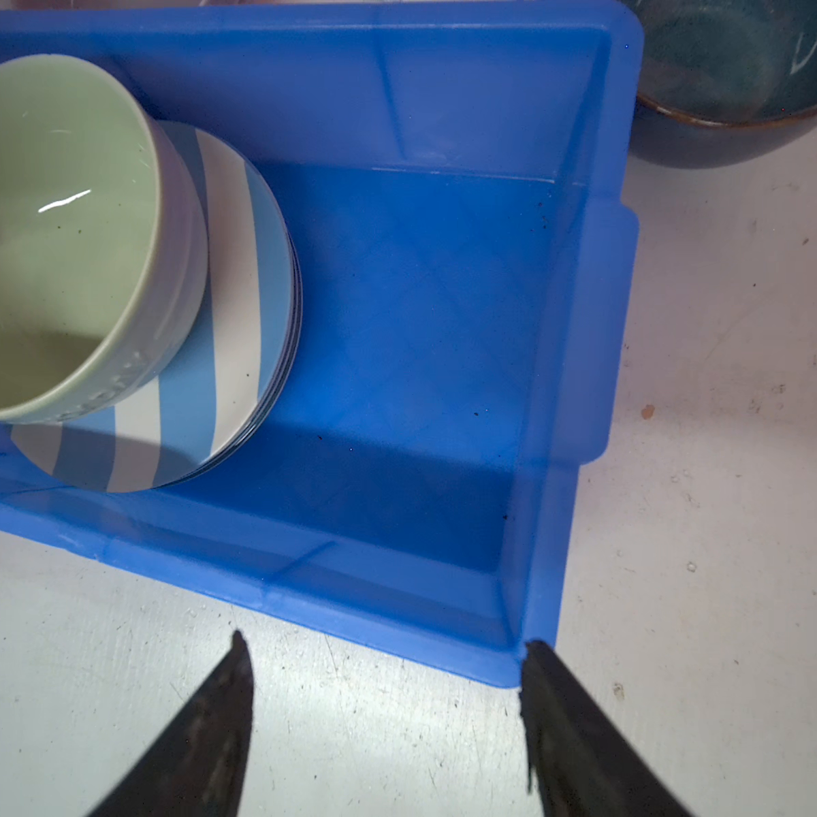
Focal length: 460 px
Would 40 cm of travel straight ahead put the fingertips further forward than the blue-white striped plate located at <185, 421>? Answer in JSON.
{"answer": true}

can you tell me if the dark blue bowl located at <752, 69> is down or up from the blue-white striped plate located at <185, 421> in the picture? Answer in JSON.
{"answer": "up"}

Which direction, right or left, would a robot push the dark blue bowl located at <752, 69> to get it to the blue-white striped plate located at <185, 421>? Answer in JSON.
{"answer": "left"}

